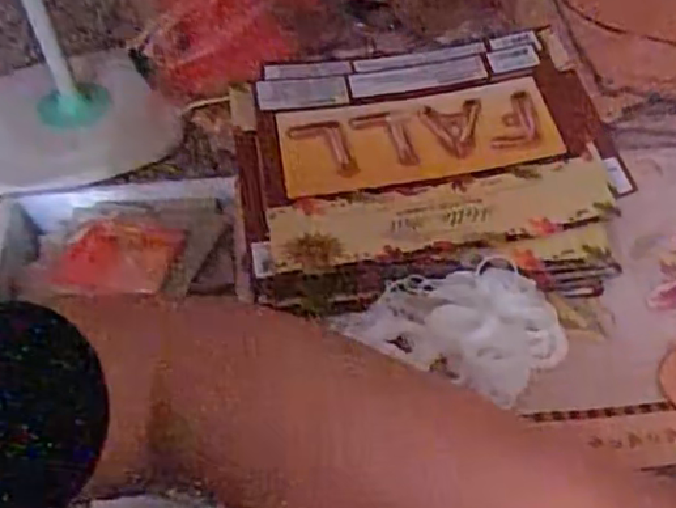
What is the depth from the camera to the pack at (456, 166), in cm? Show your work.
Edge pixels: (250, 239), (629, 181)
Physical size across the line of sight ≈ 24.2 cm
Size in pixels = √((629 - 250)² + (239 - 181)²) = 383 px
Focal length ≈ 790 px
Distance from the camera = focal length · physical size / size in pixels = 790 · 24.2 / 383 = 49.9 cm
